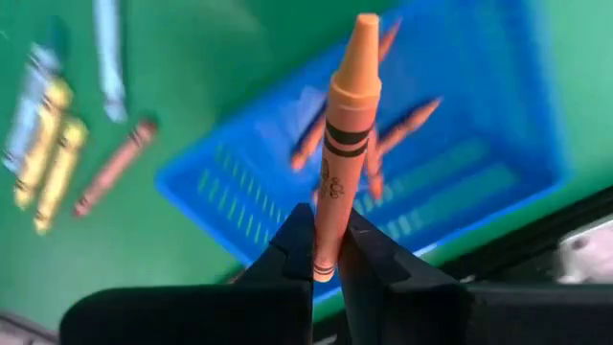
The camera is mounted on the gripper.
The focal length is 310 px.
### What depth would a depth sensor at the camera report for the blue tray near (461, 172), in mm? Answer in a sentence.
The distance from the camera to the blue tray near (461, 172) is 181 millimeters.

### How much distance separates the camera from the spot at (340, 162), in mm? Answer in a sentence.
Relative to the camera, the spot at (340, 162) sits at a depth of 64 millimeters.

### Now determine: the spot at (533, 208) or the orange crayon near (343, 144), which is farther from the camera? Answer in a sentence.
Of the spot at (533, 208) and the orange crayon near (343, 144), the one farther from the camera is the spot at (533, 208).

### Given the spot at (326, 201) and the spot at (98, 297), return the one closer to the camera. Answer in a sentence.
Of the spot at (326, 201) and the spot at (98, 297), nearest the camera position is the spot at (98, 297).

